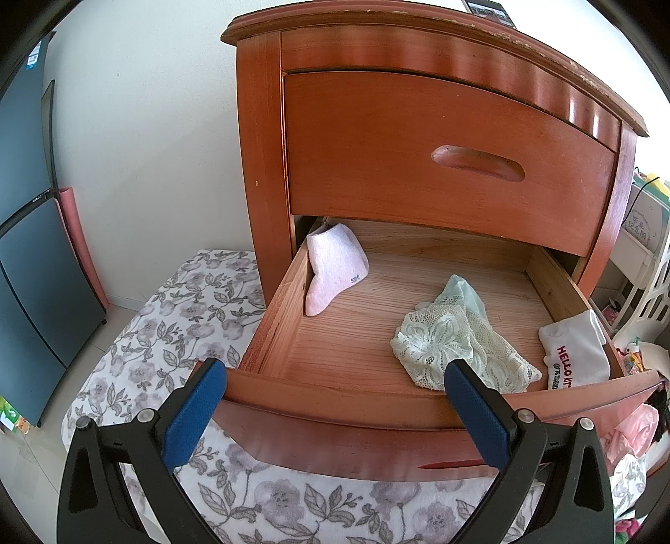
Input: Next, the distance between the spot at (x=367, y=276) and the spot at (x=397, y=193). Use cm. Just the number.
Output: 13
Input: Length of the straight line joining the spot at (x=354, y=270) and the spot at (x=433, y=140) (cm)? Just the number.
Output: 18
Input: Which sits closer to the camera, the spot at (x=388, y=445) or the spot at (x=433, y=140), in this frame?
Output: spot at (x=388, y=445)
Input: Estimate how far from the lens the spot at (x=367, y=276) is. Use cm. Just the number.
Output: 34
